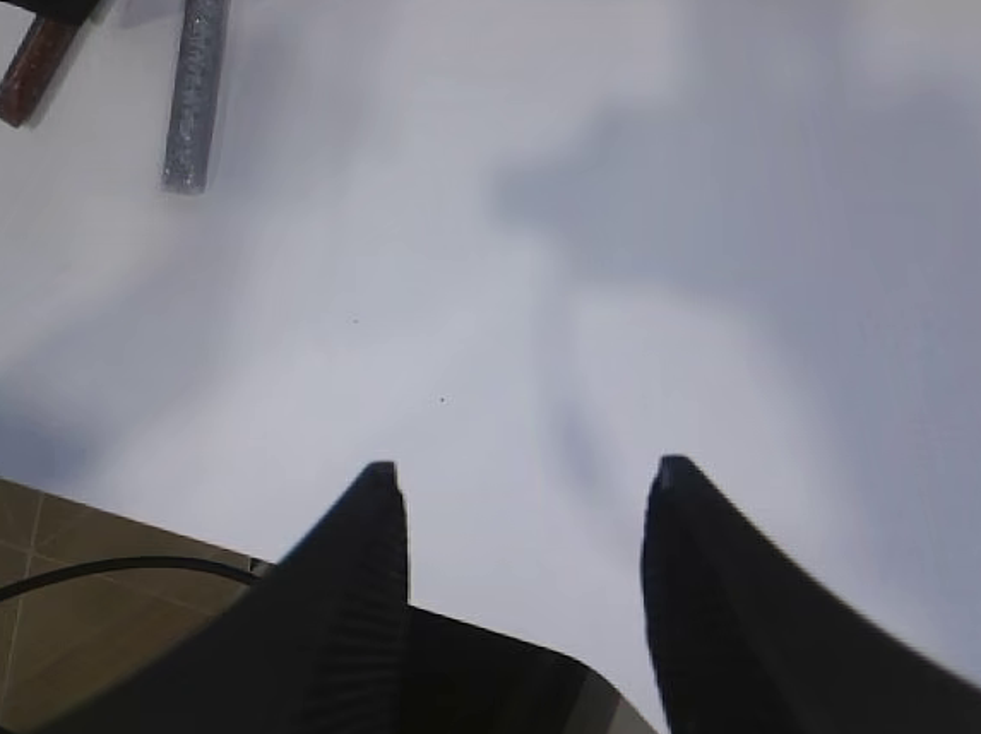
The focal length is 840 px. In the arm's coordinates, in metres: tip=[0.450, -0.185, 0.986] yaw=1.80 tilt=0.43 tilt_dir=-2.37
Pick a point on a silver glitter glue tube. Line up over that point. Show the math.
Silver glitter glue tube: pixel (194, 103)
Where the gripper would land: (633, 338)
Error right in the image ≈ -0.182 m
Error up in the image ≈ 0.095 m
Image right, in the arm's axes = (cos(yaw), sin(yaw)) = (cos(1.80), sin(1.80)) = (-0.227, 0.974)
Image up, in the arm's axes = (-sin(yaw), cos(yaw)) = (-0.974, -0.227)
Move = error right × image right + error up × image up = -0.182 × (-0.227, 0.974) + 0.095 × (-0.974, -0.227) = (-0.051, -0.199) m
Goal = tip + move = (0.450, -0.185) + (-0.051, -0.199) = (0.399, -0.384) m
Distance to move = √((-0.051)² + (-0.199)²) = 0.205 m
Already lined up (within 0.02 m)? 0.205 ≥ 0.02, so no
